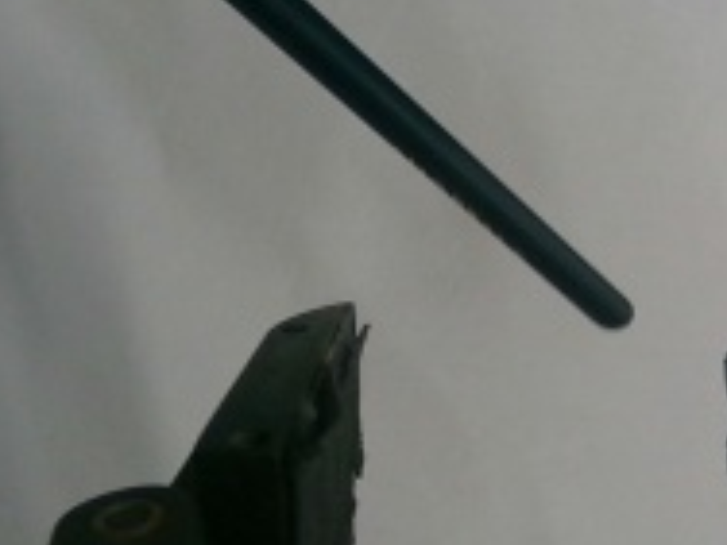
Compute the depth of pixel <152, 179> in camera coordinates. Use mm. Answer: approximately 176 millimetres
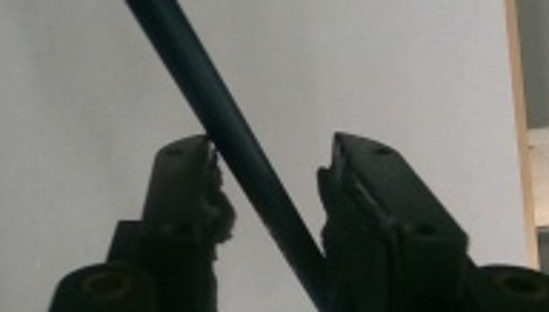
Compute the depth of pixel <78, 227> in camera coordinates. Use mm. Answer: approximately 158 millimetres
